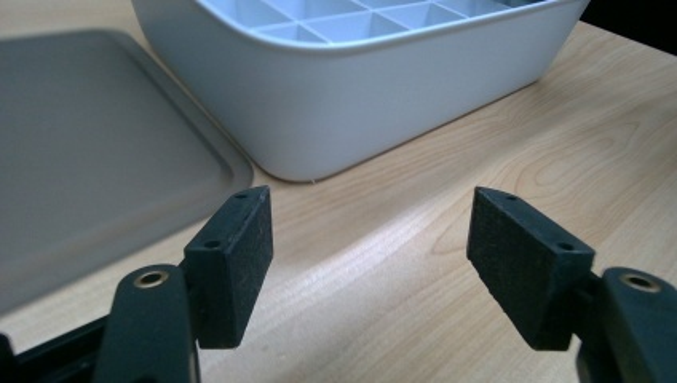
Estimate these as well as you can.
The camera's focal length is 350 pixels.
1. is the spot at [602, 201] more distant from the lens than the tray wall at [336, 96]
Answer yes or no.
Yes
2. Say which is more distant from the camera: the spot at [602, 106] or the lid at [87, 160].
The spot at [602, 106] lies farther out.
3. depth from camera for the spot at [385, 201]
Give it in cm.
It's about 18.8 cm away.
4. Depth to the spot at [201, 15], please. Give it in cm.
About 15.2 cm from the camera.
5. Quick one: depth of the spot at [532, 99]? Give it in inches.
11.6 in or so.
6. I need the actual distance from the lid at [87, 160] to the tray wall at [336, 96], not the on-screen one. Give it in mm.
My estimate is 136 mm.
